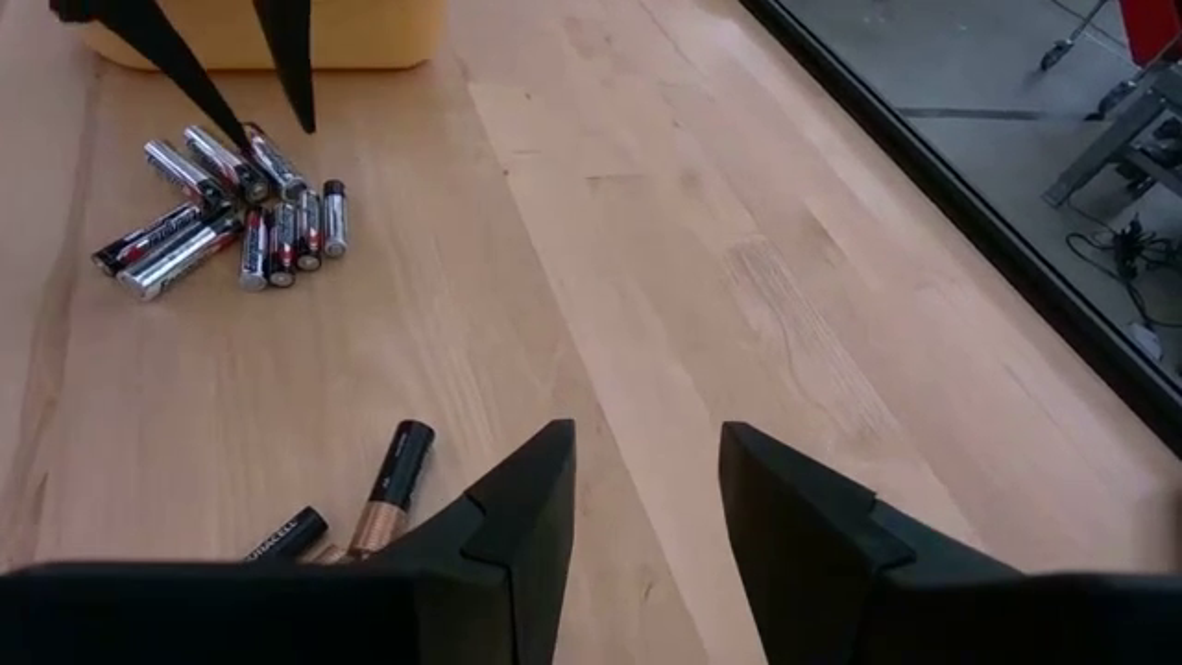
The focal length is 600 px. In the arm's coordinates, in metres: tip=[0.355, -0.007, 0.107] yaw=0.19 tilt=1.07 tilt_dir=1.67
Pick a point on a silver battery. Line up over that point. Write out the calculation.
Silver battery: pixel (178, 169)
Where the gripper would land: (566, 620)
Offset right in the image ≈ -0.183 m
Offset up in the image ≈ 0.171 m
Image right, in the arm's axes = (cos(yaw), sin(yaw)) = (cos(0.19), sin(0.19)) = (0.982, 0.189)
Image up, in the arm's axes = (-sin(yaw), cos(yaw)) = (-0.189, 0.982)
Move = offset right * image right + offset up * image up = -0.183 * (0.982, 0.189) + 0.171 * (-0.189, 0.982) = (-0.212, 0.133) m
Goal = tip + move = (0.355, -0.007) + (-0.212, 0.133) = (0.143, 0.126) m
Distance to move = sqrt((-0.212)^2 + 0.133^2) = 0.250 m
Lined up already (within 0.02 m)? 0.250 >= 0.02, so no
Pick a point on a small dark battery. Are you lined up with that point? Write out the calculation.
Small dark battery: pixel (292, 538)
Where the gripper would land: (566, 620)
Offset right in the image ≈ -0.088 m
Offset up in the image ≈ 0.016 m
Image right, in the arm's axes = (cos(yaw), sin(yaw)) = (cos(0.19), sin(0.19)) = (0.982, 0.189)
Image up, in the arm's axes = (-sin(yaw), cos(yaw)) = (-0.189, 0.982)
Move = offset right * image right + offset up * image up = -0.088 * (0.982, 0.189) + 0.016 * (-0.189, 0.982) = (-0.089, -0.001) m
Goal = tip + move = (0.355, -0.007) + (-0.089, -0.001) = (0.266, -0.008) m
Distance to move = sqrt((-0.089)^2 + (-0.001)^2) = 0.089 m
Lined up (within 0.02 m)? 0.089 >= 0.02, so no
